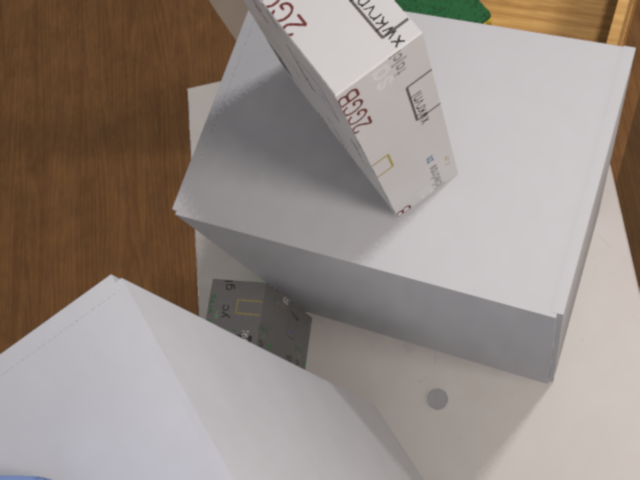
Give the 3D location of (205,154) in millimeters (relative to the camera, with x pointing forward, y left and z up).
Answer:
(669, 95, 71)

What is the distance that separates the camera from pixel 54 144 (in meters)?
2.246

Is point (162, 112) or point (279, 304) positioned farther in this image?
point (162, 112)

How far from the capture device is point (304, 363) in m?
0.998

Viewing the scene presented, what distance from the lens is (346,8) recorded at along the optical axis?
1.425 feet

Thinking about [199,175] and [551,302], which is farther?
[199,175]

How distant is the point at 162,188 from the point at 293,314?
4.122ft

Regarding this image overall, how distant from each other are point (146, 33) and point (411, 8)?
1694 millimetres

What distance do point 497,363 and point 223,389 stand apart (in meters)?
0.546

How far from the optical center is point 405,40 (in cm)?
42.0

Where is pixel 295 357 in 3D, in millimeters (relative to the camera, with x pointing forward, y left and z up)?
(960, 29, -140)

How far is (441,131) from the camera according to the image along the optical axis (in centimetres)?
53.1

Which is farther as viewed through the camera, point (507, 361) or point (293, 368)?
point (507, 361)

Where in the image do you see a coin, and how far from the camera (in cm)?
(437, 399), 95.0 cm

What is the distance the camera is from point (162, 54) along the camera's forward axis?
224.1cm

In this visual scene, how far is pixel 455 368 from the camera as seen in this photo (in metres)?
0.957

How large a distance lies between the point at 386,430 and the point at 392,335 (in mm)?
115

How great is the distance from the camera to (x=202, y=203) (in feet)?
2.153
